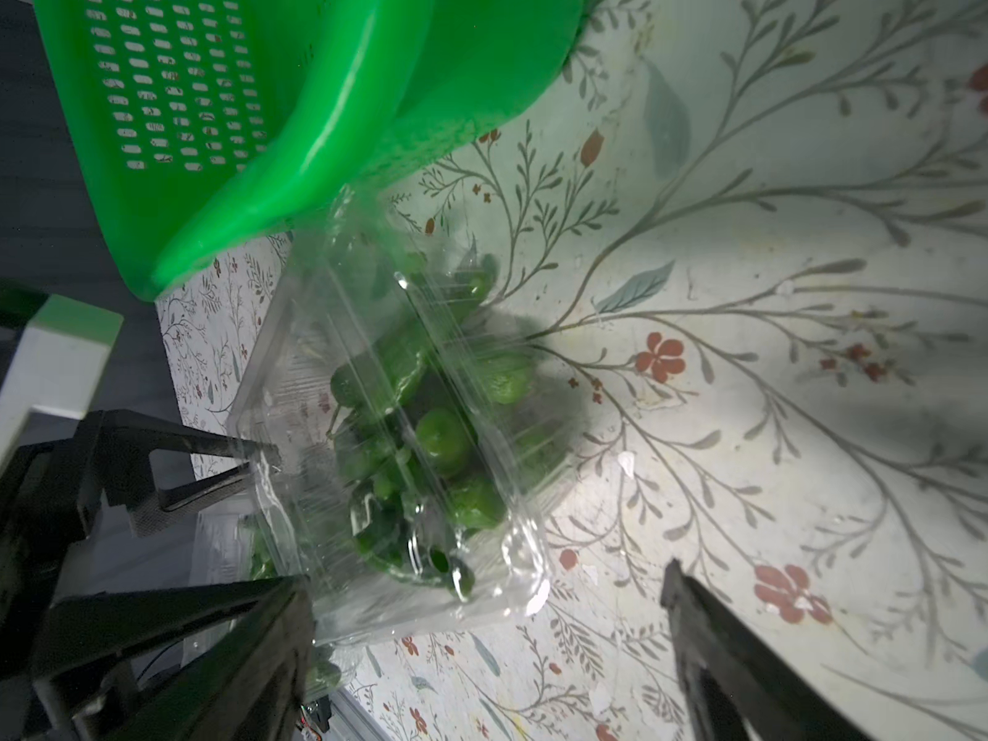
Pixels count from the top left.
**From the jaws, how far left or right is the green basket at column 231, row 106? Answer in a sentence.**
Laterally, the green basket lies away from the gripper tips by 15.3 cm left.

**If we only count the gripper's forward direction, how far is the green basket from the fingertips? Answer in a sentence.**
The approach depth from the fingertips to the green basket is about 20.9 cm.

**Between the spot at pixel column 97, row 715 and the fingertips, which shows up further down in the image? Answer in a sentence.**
In the image, the spot at pixel column 97, row 715 appears further down.

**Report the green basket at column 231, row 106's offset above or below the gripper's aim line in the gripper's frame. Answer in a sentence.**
The up/down offset of the green basket at column 231, row 106 from the tool axis, in the gripper's own frame, is 10.4 cm up.

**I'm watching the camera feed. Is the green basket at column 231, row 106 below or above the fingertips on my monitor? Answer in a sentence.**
In the image, the green basket at column 231, row 106 is above the fingertips.

